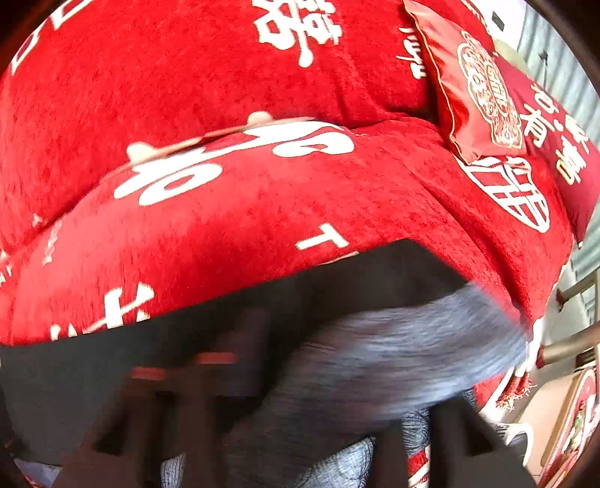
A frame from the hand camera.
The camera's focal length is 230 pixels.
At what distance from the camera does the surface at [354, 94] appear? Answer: The camera is 32.4 cm from the surface at [354, 94].
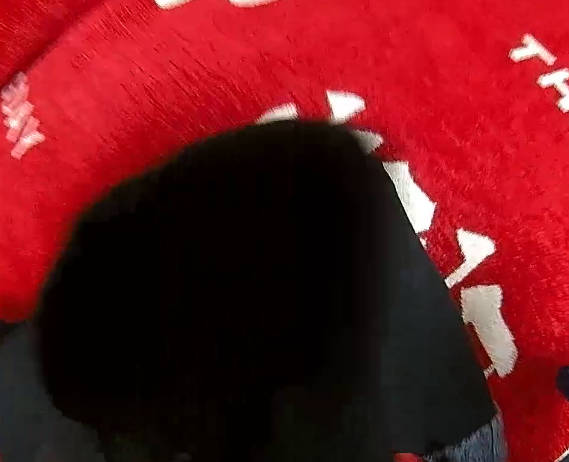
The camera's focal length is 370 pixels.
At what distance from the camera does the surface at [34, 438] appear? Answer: The camera is 14.9 cm from the surface at [34, 438].
